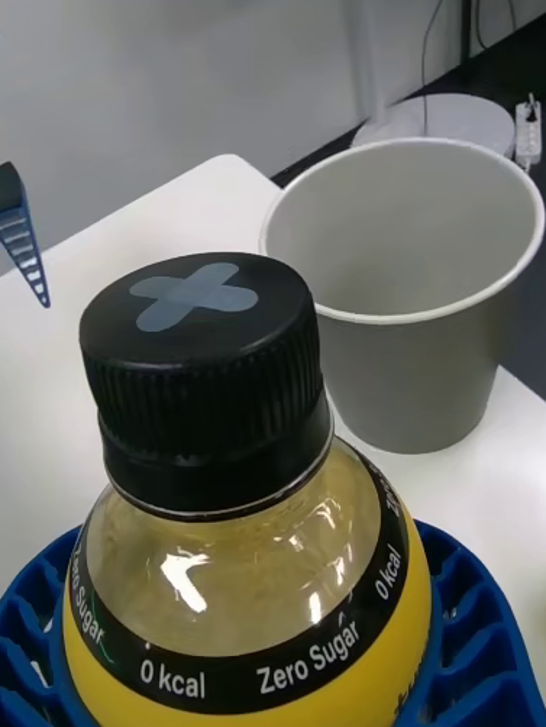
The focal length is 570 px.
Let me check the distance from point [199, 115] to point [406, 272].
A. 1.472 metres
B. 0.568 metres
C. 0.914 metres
A
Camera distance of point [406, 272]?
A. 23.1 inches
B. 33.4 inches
A
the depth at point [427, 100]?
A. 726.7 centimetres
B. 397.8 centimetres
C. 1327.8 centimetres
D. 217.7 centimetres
D
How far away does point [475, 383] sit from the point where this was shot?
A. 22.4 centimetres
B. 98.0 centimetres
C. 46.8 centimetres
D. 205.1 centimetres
C
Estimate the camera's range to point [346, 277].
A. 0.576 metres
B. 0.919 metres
A
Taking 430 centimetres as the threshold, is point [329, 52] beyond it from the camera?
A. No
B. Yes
A
